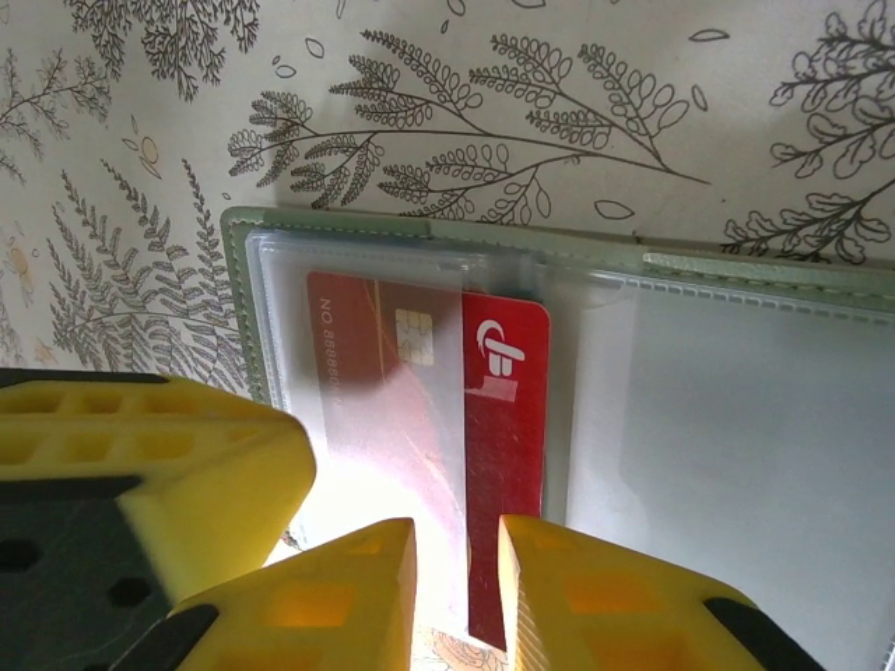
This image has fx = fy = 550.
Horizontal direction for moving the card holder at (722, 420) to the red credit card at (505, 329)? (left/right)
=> left
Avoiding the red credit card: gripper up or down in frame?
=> down
